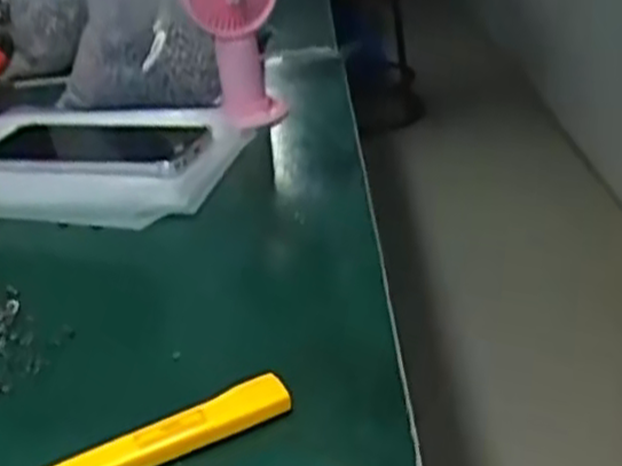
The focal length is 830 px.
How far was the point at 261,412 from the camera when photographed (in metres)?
0.37

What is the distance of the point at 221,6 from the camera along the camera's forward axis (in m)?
0.68

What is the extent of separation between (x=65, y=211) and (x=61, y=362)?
0.17 m

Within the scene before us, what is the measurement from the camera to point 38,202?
0.59 m

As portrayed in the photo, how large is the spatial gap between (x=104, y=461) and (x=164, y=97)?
449 millimetres

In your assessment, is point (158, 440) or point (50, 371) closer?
point (158, 440)

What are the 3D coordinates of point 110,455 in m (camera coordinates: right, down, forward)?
(-0.084, 0.093, 0.350)

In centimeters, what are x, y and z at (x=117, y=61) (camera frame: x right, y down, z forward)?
(-16.4, -14.6, 71.6)

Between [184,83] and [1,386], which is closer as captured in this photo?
[1,386]

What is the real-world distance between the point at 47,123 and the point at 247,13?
0.19 meters

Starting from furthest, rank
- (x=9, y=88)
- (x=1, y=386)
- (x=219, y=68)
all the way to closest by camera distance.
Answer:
(x=9, y=88) > (x=219, y=68) > (x=1, y=386)

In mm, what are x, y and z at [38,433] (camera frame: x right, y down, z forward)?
(-130, 96, 401)

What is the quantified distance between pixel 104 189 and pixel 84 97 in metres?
0.22

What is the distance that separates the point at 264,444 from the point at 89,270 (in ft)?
0.64

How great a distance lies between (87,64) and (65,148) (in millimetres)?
86

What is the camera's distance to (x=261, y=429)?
14.61 inches

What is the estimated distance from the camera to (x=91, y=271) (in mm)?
511

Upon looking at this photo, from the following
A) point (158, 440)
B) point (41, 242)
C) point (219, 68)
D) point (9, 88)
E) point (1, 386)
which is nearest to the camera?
point (158, 440)

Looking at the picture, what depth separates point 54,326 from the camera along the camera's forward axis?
46.3 cm

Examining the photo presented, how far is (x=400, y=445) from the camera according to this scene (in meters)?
0.36

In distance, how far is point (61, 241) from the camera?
0.56 metres

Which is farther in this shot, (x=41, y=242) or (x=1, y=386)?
(x=41, y=242)

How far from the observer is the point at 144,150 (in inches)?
28.74
